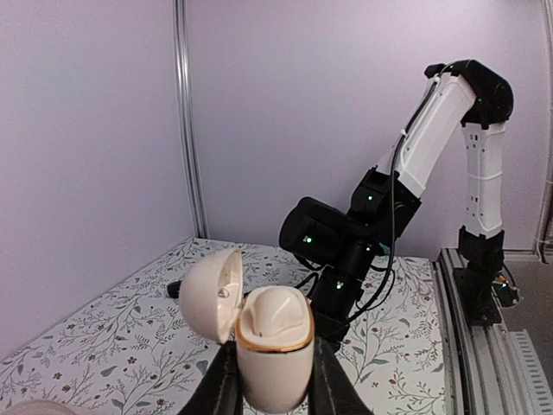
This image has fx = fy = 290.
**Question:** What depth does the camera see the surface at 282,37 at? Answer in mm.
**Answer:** About 689 mm.

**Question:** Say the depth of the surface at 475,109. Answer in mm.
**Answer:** About 354 mm.

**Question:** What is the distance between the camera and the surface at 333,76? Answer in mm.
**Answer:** About 674 mm.

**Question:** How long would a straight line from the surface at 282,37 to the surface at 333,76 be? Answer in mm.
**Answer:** About 173 mm.

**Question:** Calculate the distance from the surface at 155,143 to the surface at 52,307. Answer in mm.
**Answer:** About 495 mm.

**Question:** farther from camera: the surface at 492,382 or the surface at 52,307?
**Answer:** The surface at 52,307.

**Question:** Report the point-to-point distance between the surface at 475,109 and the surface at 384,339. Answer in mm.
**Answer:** About 386 mm.

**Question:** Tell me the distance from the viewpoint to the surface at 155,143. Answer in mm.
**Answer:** About 755 mm.

